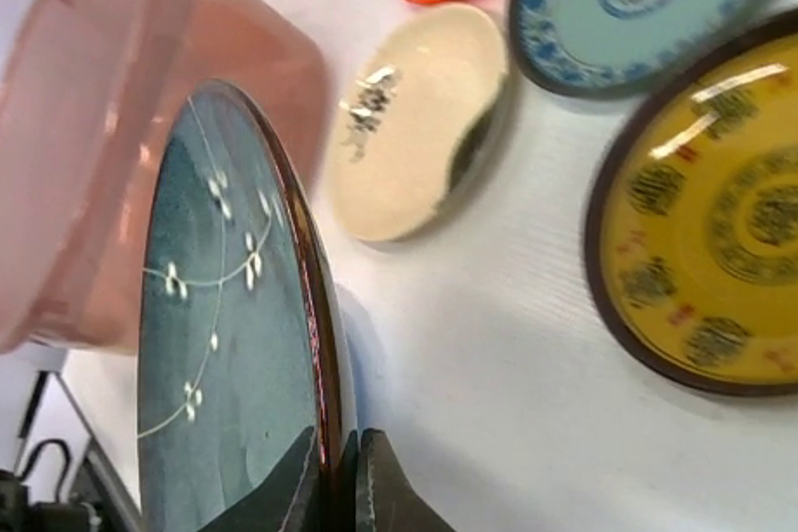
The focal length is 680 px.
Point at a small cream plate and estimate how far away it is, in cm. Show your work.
Location: (422, 110)
Edges: (341, 222), (493, 22)
Span in pixels = sqrt((493 - 341)^2 + (222 - 22)^2) = 251 px
Physical span: about 15.0 cm
Depth = focal length * physical span / span in pixels = 680 * 15.0 / 251 = 40.6 cm
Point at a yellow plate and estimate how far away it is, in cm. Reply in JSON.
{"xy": [758, 236], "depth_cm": 26.0}
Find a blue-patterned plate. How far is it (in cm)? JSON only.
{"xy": [608, 11], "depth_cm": 33.6}
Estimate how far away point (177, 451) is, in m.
0.270
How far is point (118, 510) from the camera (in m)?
0.637
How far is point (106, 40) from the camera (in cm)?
67.0
